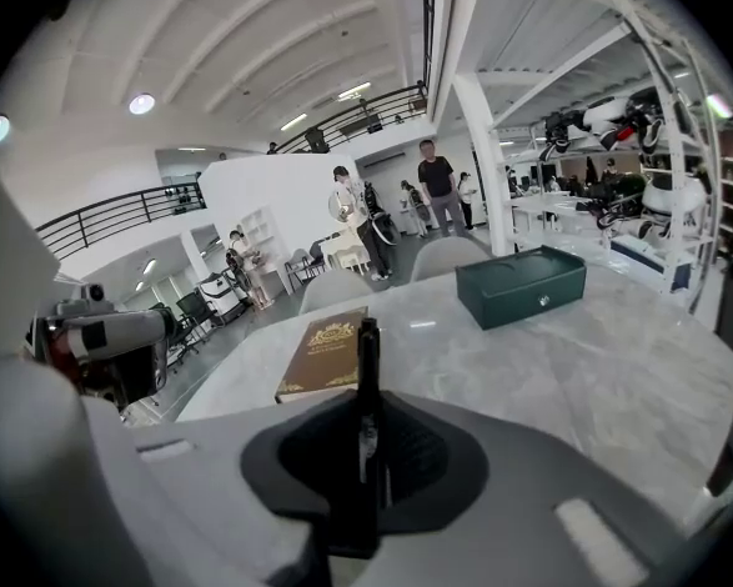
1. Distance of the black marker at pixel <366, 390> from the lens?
0.096 metres.
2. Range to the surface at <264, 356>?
0.489 metres.
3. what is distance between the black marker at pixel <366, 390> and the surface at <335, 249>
3.438 metres.
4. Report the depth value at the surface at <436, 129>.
3.303 metres.
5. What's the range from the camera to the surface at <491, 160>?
1.661 metres.
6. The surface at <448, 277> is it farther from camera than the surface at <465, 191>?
No.
